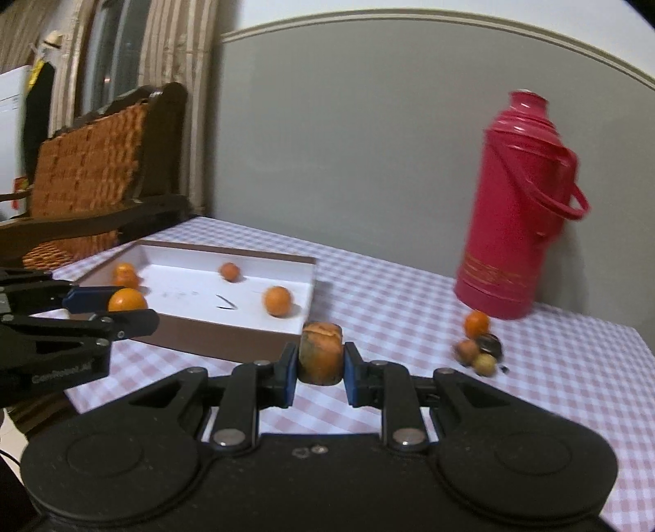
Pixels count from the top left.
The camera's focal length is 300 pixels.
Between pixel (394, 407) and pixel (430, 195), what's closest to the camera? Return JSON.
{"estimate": "pixel (394, 407)"}

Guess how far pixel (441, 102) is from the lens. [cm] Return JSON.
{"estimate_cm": 49.3}

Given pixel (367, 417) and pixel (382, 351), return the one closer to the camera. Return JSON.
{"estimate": "pixel (367, 417)"}

